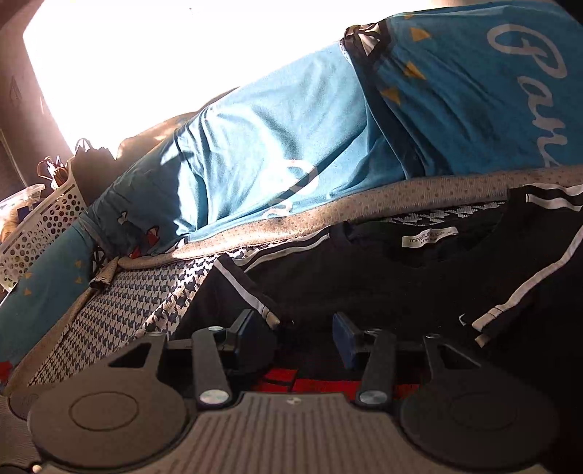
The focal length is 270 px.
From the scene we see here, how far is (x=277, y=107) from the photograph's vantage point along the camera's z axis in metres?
0.26

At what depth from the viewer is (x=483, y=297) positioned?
0.12 m

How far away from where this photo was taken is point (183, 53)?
0.32 m

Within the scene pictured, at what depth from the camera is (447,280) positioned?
0.467ft

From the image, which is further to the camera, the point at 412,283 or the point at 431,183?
the point at 431,183

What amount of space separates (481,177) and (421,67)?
110mm

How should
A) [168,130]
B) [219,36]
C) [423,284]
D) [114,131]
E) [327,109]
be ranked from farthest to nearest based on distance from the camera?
[114,131] → [168,130] → [219,36] → [327,109] → [423,284]

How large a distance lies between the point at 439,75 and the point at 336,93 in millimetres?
102

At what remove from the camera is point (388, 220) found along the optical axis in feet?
0.76

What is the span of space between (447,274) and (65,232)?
773 mm

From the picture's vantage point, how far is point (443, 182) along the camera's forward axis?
199 millimetres

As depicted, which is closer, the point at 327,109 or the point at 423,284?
the point at 423,284

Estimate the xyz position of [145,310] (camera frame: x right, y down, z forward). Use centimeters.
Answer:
(-20.0, 7.7, 32.5)

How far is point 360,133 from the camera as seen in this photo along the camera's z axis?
0.781 ft

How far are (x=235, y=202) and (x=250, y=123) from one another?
105mm

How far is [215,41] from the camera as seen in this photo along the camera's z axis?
299 mm

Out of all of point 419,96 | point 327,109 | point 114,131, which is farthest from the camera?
point 114,131

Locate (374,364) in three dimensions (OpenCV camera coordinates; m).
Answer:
(0.023, 0.032, 0.071)

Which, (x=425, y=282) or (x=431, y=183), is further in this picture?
(x=431, y=183)

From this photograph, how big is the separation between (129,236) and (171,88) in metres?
0.32

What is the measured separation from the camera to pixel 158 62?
343 mm

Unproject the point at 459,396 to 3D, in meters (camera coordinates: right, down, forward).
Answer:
(0.040, 0.035, 0.050)

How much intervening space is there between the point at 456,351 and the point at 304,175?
240 millimetres
